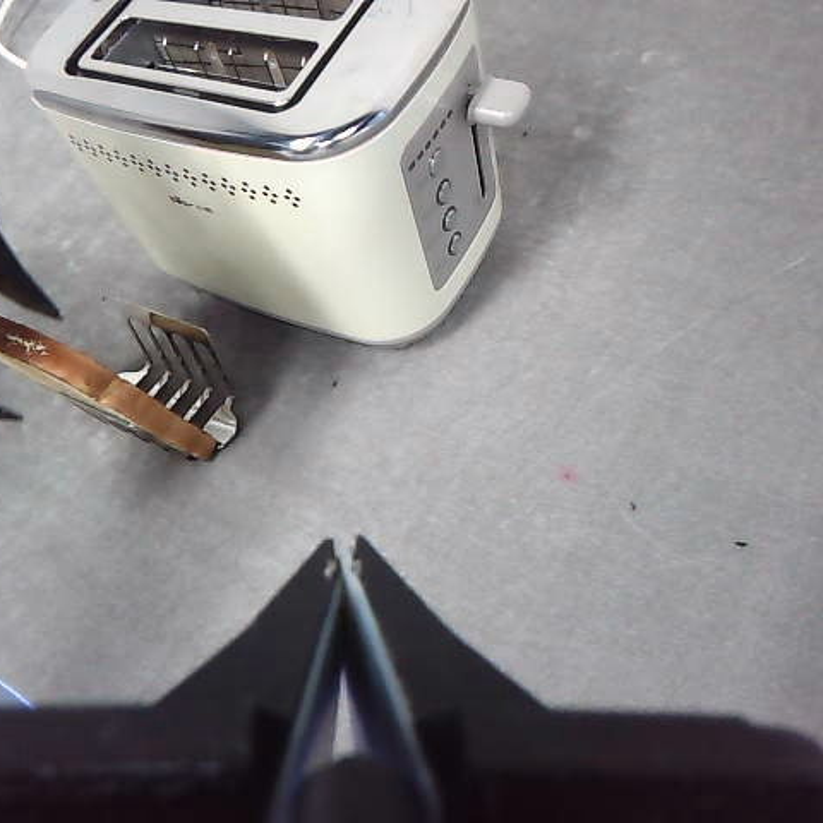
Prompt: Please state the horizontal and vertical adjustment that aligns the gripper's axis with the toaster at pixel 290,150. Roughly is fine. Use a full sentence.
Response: The alignment correction needed for the toaster at pixel 290,150 in gripper coordinates is 0.03 m to the left and 0.05 m up.

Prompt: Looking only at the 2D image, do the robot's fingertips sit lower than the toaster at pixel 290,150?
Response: Yes.

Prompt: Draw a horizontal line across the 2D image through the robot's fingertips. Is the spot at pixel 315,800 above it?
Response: No.

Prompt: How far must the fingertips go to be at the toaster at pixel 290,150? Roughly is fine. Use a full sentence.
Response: The toaster at pixel 290,150 lies roughly 0.28 m from the fingertips.

